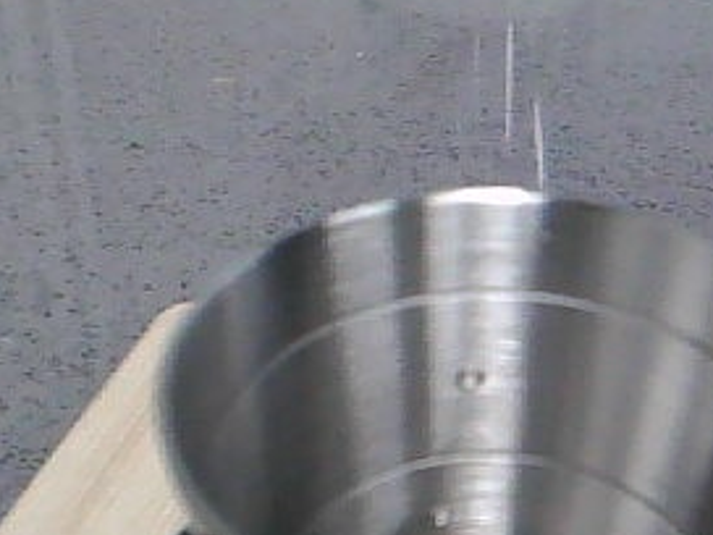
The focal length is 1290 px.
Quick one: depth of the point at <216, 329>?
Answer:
4.4 in.
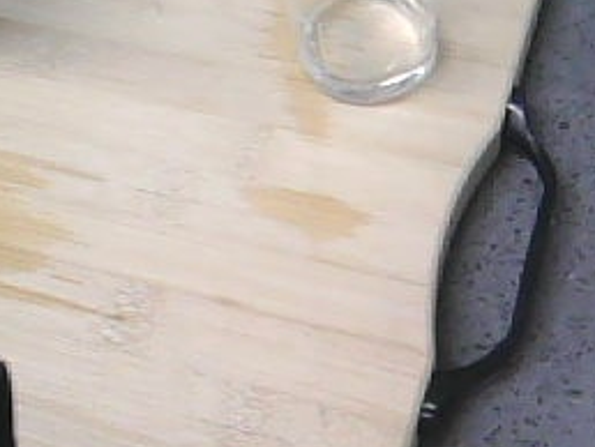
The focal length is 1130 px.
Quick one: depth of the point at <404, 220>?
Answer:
12.5 in.
